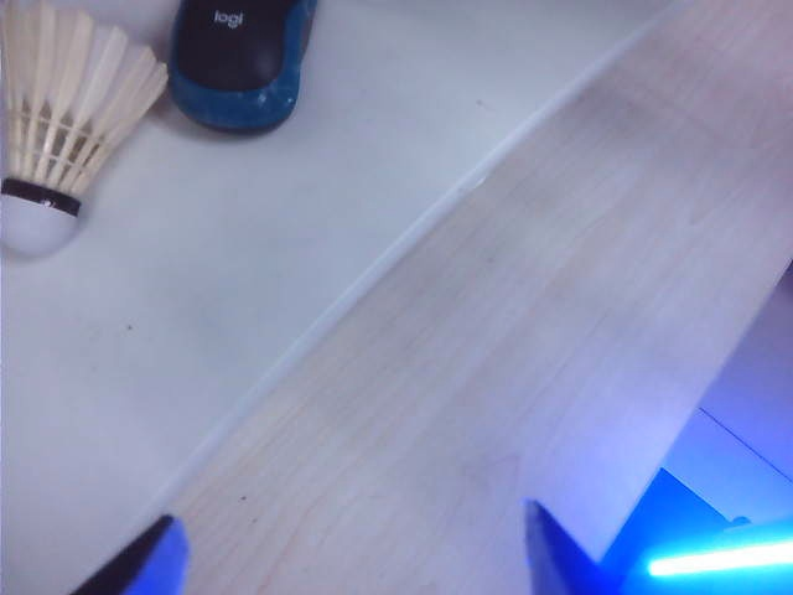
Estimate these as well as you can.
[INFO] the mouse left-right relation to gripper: left
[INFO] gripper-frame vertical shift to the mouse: 2.2 inches up
